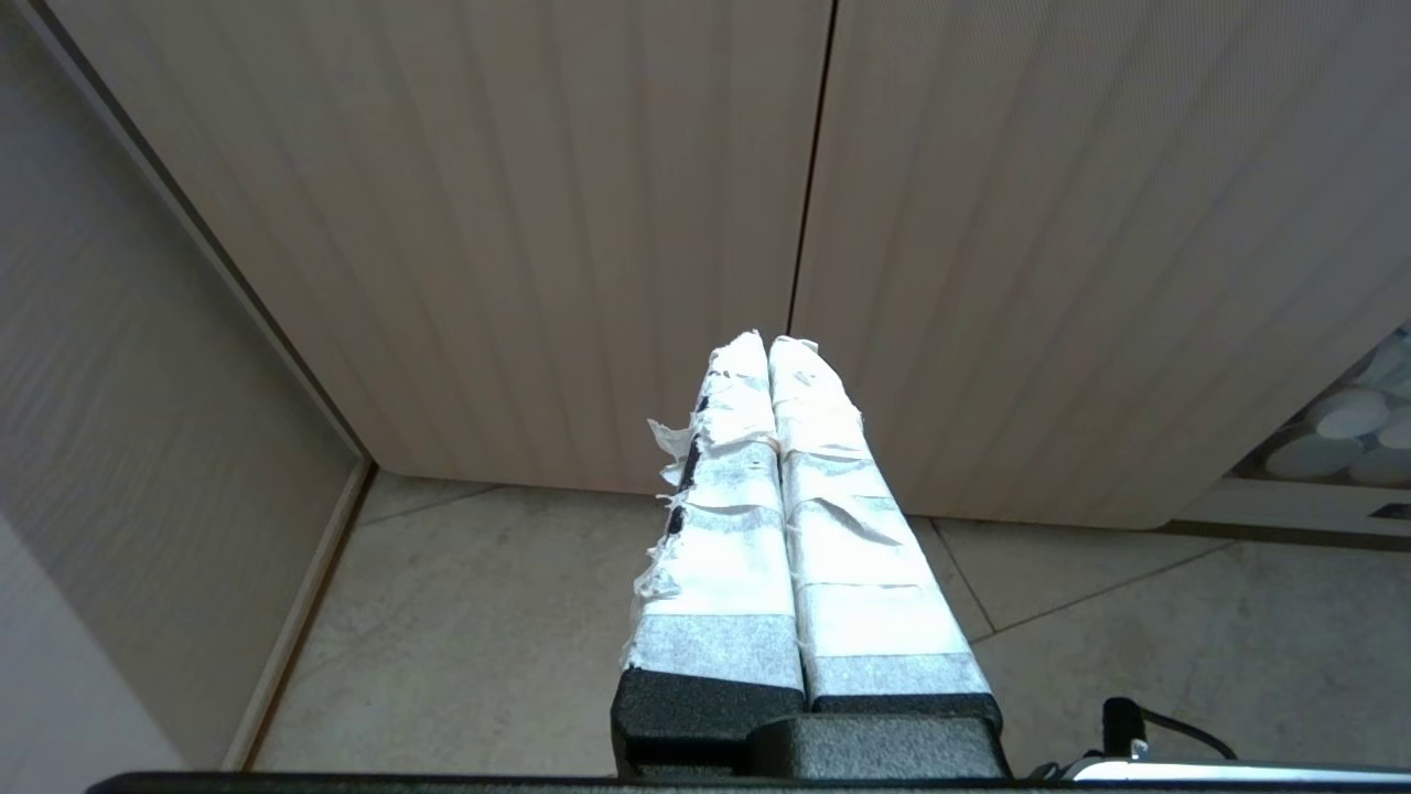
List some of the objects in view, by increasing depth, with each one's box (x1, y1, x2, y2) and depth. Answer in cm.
wooden cabinet: [53, 0, 1411, 527], 47.5 cm
wooden cabinet: [0, 2, 367, 794], 57.6 cm
white cylindrical roll: [1307, 387, 1389, 439], 68.2 cm
white cylindrical roll: [1264, 427, 1364, 480], 73.9 cm

